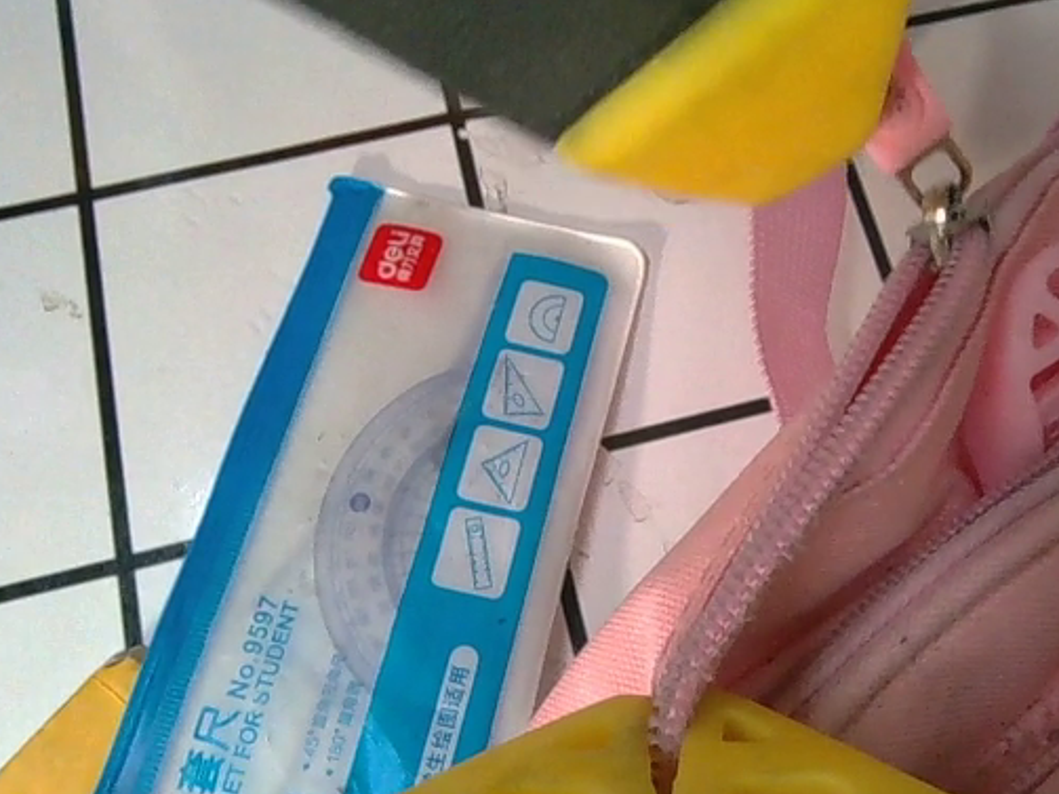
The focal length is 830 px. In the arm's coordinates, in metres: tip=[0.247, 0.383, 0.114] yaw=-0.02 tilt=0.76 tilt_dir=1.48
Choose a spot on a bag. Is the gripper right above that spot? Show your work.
Bag: pixel (1009, 561)
Where the gripper would land: (633, 716)
Gap right in the image ~ 0.042 m
Gap up in the image ~ 0.019 m
Image right, in the arm's axes = (cos(yaw), sin(yaw)) = (cos(-0.02), sin(-0.02)) = (1.000, -0.020)
Image up, in the arm's axes = (-sin(yaw), cos(yaw)) = (0.020, 1.000)
Move = gap right * image right + gap up * image up = 0.042 * (1.000, -0.020) + 0.019 * (0.020, 1.000) = (0.042, 0.018) m
New position = tip + move = (0.247, 0.383) + (0.042, 0.018) = (0.289, 0.401) m
Length of the move = sqrt(0.042**2 + 0.018**2) = 0.046 m
Lined up (within 0.02 m)? 0.046 >= 0.02, so no
